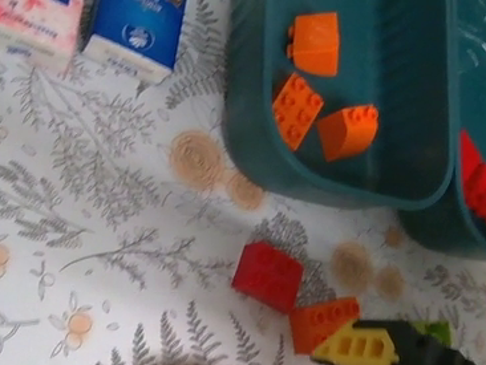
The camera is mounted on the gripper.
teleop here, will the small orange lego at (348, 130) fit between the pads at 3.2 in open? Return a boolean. true
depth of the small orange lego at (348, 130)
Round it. 36 cm
